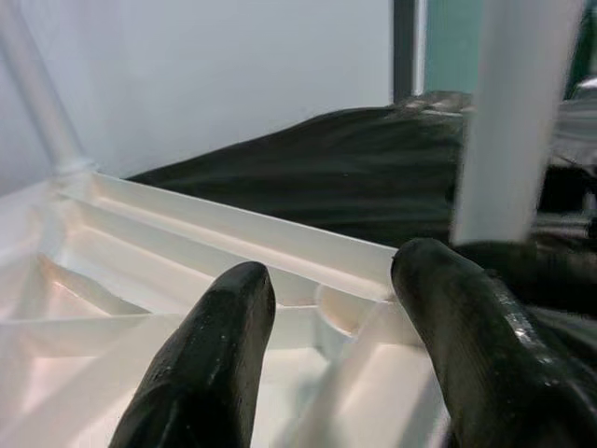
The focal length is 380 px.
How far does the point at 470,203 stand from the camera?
0.653 ft

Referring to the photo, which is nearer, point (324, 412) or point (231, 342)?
point (231, 342)

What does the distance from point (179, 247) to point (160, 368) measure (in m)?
0.247

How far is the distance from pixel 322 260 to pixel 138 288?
5.20 inches

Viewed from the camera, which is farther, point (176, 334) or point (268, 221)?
point (268, 221)

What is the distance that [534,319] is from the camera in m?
0.063

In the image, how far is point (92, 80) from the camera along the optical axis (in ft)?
1.561

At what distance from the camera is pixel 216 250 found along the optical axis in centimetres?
27.7

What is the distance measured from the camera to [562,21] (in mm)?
150

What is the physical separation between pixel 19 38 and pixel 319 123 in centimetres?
38.4

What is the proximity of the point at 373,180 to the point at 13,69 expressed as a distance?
1.271ft

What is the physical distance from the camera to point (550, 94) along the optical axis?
163 mm

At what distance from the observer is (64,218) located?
0.357 metres

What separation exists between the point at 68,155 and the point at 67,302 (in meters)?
0.230

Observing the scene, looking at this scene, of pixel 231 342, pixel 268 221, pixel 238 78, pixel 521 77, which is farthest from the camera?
pixel 238 78

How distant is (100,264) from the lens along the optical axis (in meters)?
0.299

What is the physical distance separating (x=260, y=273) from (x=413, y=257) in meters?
0.037

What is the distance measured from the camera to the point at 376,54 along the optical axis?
754mm

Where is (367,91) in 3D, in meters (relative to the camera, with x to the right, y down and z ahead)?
(0.132, -0.268, 0.767)

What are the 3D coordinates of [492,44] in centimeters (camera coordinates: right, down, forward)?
(8.2, -7.8, 16.3)

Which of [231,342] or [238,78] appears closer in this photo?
[231,342]

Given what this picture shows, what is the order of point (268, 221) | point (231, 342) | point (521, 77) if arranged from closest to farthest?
point (231, 342), point (521, 77), point (268, 221)

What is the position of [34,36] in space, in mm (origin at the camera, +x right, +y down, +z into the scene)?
(-307, -214, 429)
